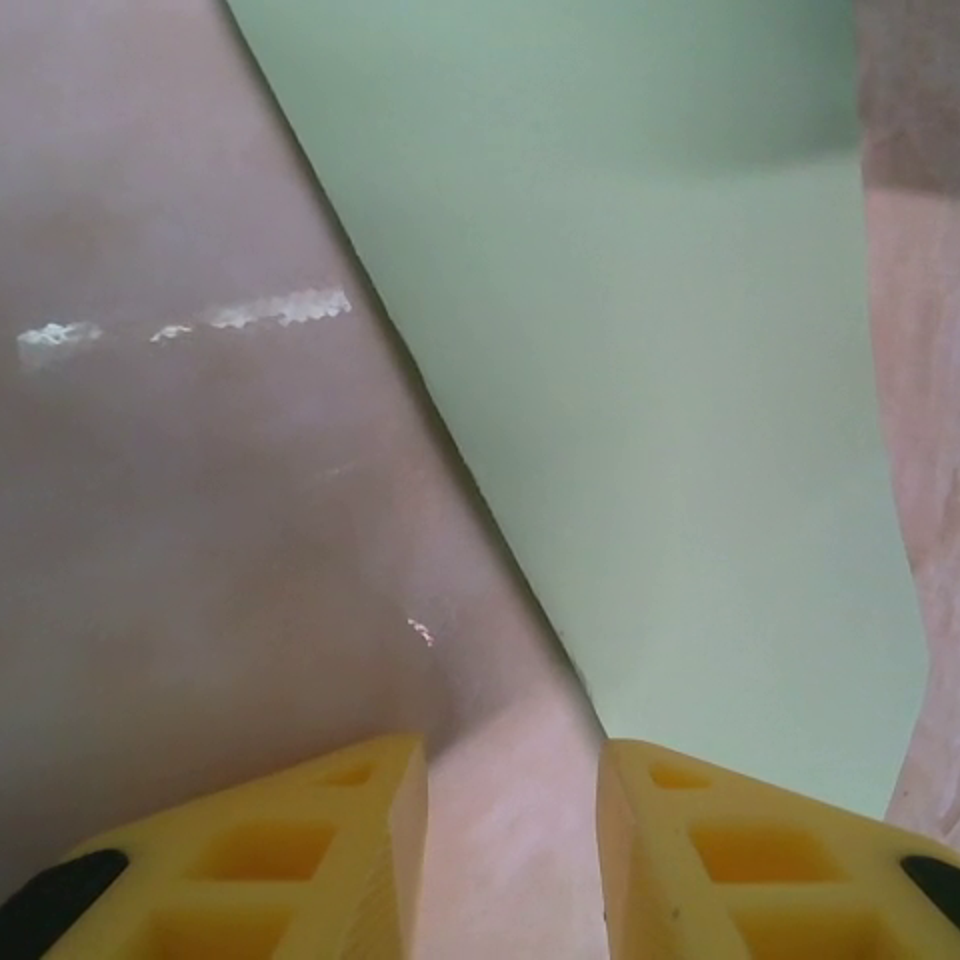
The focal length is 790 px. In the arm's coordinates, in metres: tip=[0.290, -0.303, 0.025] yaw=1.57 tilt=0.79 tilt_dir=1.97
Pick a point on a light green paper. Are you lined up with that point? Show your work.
Light green paper: pixel (597, 199)
Where the gripper would land if lowered straight down: (460, 743)
Offset right in the picture ≈ 0.022 m
Offset up in the picture ≈ 0.070 m
Picture right, in the arm's axes = (cos(yaw), sin(yaw)) = (cos(1.57), sin(1.57)) = (0.001, 1.000)
Picture up, in the arm's axes = (-sin(yaw), cos(yaw)) = (-1.000, 0.001)
Move = offset right · picture right + offset up · picture up = 0.022 · (0.001, 1.000) + 0.070 · (-1.000, 0.001) = (-0.070, 0.022) m
Target = tip + move = (0.290, -0.303) + (-0.070, 0.022) = (0.220, -0.281) m
Distance to move = √((-0.070)² + 0.022²) = 0.073 m
Lined up (within 0.02 m)? 0.073 ≥ 0.02, so no
